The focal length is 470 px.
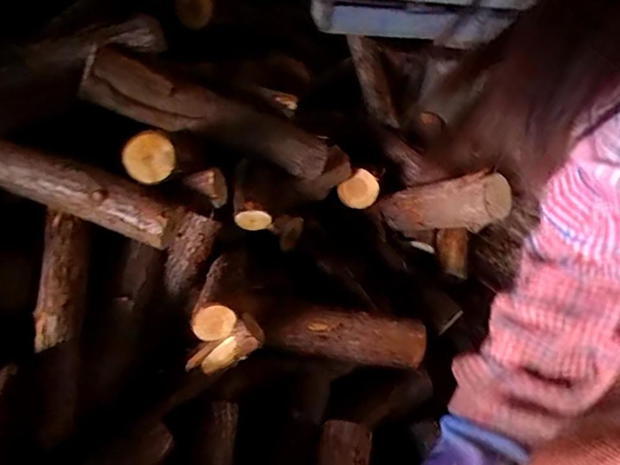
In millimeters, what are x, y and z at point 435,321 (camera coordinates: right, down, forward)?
(337, 238, 1265)

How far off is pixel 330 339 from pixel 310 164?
376 millimetres

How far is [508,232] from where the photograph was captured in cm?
160.1

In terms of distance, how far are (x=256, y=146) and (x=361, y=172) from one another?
0.30 m

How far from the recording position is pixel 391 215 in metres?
1.27

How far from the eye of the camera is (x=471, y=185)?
3.750ft

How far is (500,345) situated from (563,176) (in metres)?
0.14

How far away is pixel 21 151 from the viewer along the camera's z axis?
2.501 feet

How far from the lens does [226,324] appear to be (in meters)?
0.74

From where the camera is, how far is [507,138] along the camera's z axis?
1605 millimetres

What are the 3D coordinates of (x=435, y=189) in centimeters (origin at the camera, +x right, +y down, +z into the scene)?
(33.4, -11.5, 125.0)

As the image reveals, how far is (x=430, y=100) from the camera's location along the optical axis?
163.2 cm

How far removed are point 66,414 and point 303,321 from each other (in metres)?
0.45

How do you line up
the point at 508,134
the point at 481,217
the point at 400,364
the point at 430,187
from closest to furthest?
the point at 400,364
the point at 481,217
the point at 430,187
the point at 508,134

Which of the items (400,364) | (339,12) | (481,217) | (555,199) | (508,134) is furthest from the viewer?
(508,134)

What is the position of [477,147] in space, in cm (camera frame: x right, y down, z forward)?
(57.2, -28.9, 160.7)

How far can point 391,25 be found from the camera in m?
0.71

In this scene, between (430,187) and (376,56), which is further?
(376,56)

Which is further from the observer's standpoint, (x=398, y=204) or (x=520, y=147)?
(x=520, y=147)

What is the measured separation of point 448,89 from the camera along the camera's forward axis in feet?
5.36

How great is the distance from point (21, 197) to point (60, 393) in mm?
351

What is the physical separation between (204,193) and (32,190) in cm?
27.1

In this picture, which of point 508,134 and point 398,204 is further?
point 508,134
